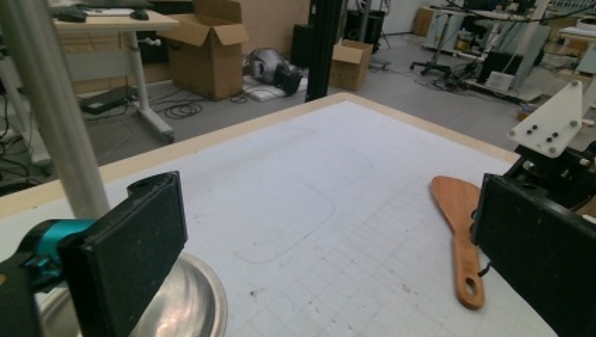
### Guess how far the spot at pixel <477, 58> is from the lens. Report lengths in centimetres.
354.4 centimetres

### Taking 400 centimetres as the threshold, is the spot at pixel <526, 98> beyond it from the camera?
Nope

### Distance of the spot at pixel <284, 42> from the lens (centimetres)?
323.3 centimetres

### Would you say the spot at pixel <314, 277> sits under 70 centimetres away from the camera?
Yep

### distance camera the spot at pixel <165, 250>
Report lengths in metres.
0.075 metres

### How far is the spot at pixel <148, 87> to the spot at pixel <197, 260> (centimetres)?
241.6 centimetres

